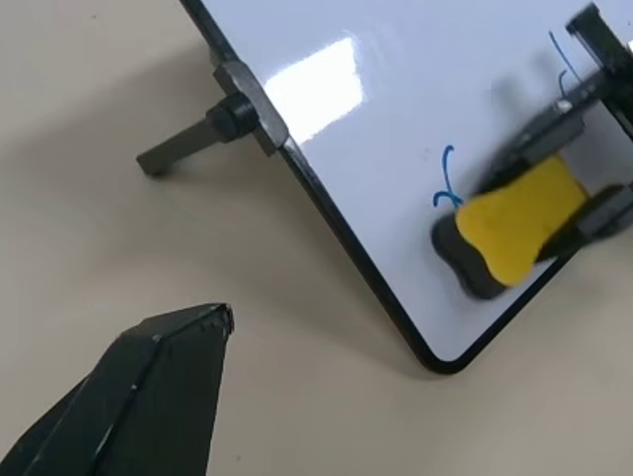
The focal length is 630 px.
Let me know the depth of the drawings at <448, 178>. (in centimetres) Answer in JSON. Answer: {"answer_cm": 20.5}
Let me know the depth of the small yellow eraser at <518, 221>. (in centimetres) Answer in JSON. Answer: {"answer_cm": 21.3}
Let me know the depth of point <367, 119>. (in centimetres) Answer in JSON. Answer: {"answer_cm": 19.6}
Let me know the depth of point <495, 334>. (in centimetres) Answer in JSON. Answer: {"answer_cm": 20.5}
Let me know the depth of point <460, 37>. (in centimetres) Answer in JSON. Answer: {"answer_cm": 21.8}
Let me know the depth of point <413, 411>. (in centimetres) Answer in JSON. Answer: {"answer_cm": 20.0}
